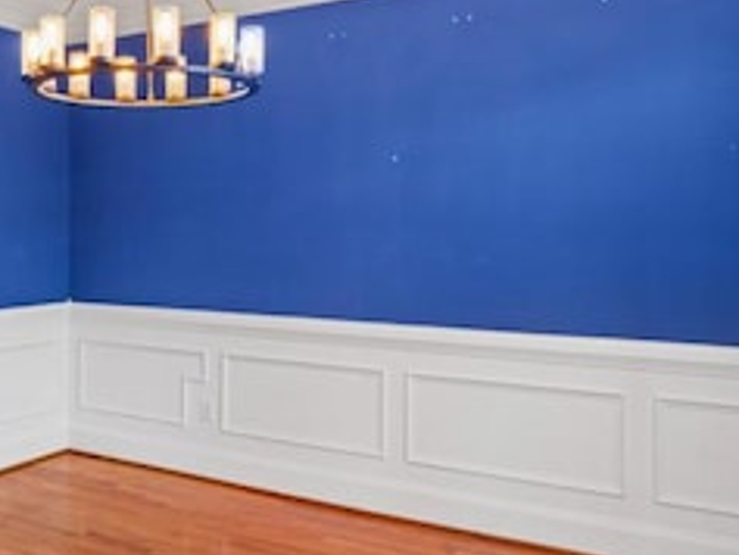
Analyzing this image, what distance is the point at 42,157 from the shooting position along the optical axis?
5.07 metres

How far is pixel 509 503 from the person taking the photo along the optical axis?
4352 millimetres

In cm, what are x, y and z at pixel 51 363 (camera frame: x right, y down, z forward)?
(-194, 53, 515)

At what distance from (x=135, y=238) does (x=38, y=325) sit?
789mm

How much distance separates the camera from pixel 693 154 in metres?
4.04

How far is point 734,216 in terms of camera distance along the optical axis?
400 centimetres

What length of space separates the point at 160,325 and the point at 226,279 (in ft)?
1.67

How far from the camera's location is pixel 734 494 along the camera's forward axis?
4.04m

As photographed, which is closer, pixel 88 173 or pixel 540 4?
pixel 540 4

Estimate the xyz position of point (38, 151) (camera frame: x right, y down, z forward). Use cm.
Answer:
(-199, -76, 504)

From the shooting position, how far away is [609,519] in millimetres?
4208

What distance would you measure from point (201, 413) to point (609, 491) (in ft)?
6.75

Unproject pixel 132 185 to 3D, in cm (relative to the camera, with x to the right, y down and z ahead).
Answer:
(-141, -54, 508)

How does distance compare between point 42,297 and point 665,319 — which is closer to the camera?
point 665,319

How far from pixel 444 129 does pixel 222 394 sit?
1.83 metres

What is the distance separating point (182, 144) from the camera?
4.93 meters

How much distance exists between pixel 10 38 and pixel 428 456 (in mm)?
3208

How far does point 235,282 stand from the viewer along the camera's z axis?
192 inches

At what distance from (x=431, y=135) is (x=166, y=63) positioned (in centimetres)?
213

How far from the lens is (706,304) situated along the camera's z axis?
407 cm

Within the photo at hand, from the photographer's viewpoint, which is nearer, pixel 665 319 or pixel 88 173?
pixel 665 319
